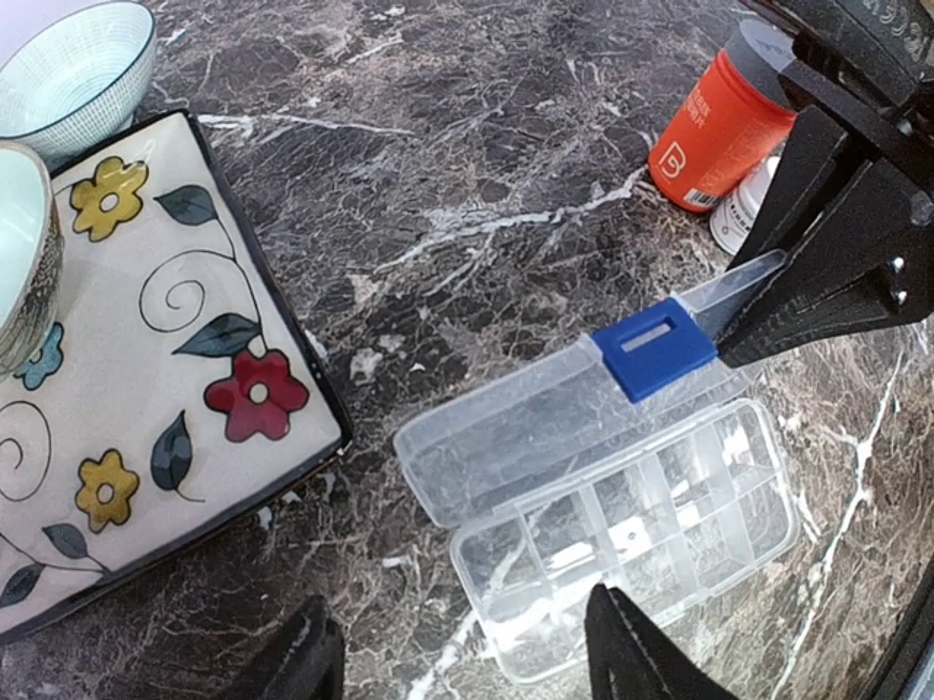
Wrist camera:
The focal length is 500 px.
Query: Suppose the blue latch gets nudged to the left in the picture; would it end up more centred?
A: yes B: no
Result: A
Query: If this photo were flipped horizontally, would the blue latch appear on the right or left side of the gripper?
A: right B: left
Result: B
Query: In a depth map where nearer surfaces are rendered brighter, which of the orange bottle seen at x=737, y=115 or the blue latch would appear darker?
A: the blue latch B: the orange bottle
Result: B
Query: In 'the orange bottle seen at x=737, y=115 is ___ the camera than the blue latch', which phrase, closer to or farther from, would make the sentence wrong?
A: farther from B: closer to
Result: B
